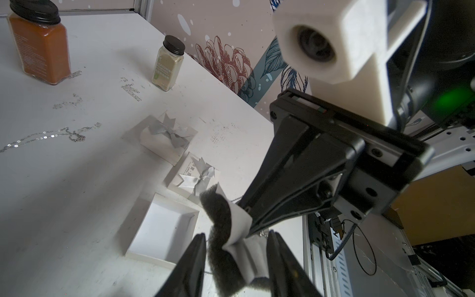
Compared with the jaws, is the open white box near (161, 228) on the left or the right? -> left
Robot, how far forward along the gripper's pointing direction is the open white box near (161, 228) from your fingertips in cm? No need to be exact. Leave out the unit. -> 10
